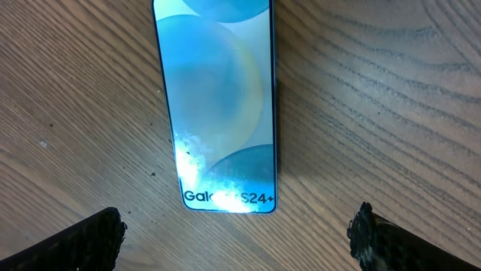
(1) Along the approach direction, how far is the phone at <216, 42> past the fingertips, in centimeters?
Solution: Close to 8.9 cm.
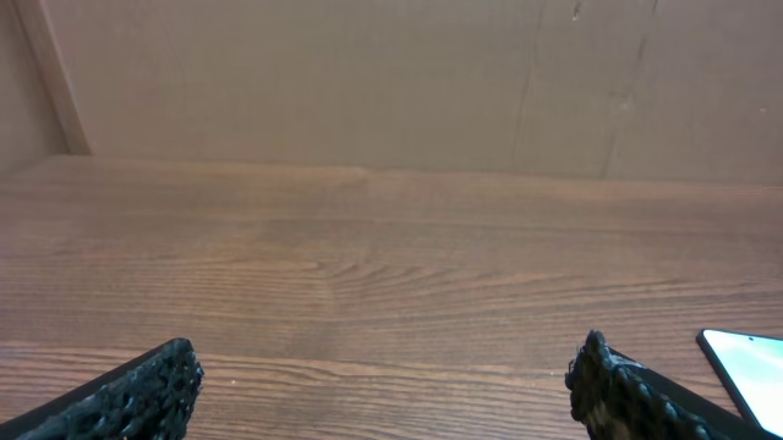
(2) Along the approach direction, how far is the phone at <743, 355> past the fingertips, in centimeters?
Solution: Close to 15.8 cm.
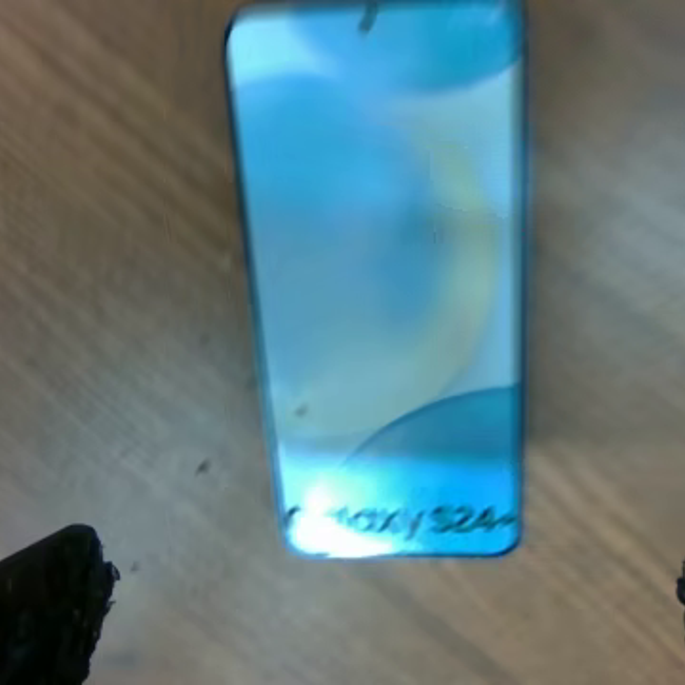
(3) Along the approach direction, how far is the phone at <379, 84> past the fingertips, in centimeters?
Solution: Close to 9.3 cm.
